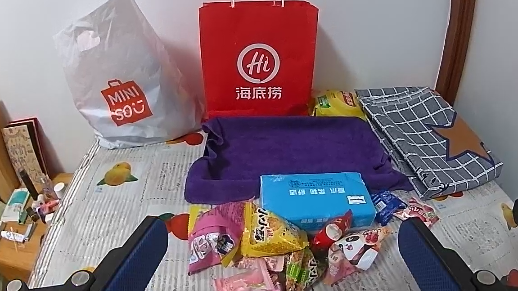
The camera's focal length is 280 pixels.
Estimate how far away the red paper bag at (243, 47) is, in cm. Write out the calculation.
Real size: about 22.4 cm
Endpoints: (200, 49), (315, 45)
Size in the image = sqrt((315 - 200)^2 + (49 - 45)^2) = 115 px
Depth = focal length * real size / size in the image = 280 * 22.4 / 115 = 54.5 cm
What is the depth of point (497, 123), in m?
0.587
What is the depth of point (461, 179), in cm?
45.3
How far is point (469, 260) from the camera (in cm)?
32.7
